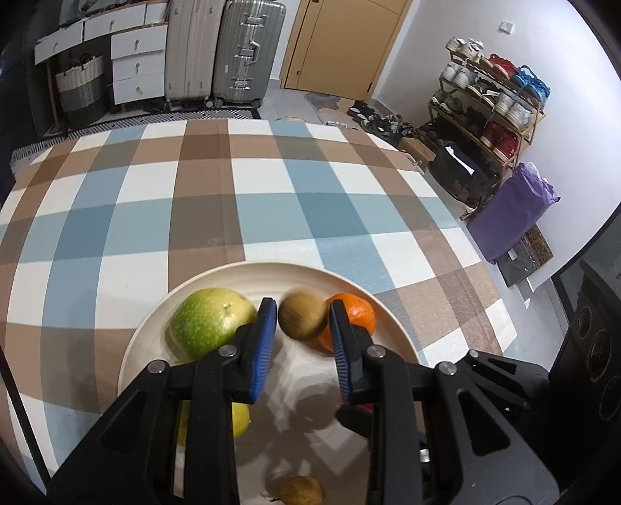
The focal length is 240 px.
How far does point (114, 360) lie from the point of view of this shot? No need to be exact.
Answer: 4 inches.
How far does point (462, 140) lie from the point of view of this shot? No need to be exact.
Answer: 45 inches.
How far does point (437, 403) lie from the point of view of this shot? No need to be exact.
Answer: 2 inches.
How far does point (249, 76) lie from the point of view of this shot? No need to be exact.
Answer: 45 inches.
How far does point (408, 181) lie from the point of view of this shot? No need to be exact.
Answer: 14 inches.
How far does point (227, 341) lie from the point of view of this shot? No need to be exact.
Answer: 4 inches.
